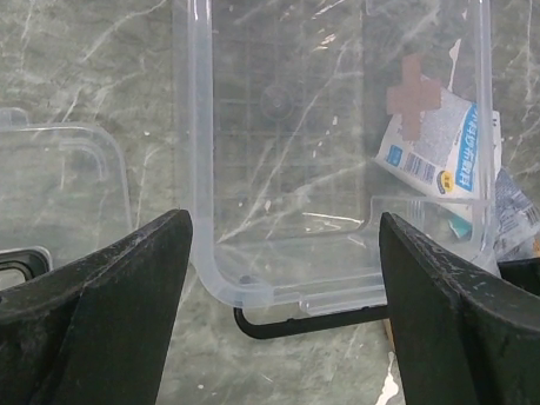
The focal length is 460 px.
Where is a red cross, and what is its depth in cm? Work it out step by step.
Pixel: (417, 95)
Edges: (392, 87), (436, 109)
Apparent size = √((436 - 392)² + (109 - 87)²) = 49 px
Physical size ≈ 4.0 cm
Depth = focal length × physical size / apparent size = 460 × 4.0 / 49 = 37.6 cm
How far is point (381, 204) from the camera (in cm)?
36.8
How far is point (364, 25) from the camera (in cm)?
36.3
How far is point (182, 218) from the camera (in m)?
0.143
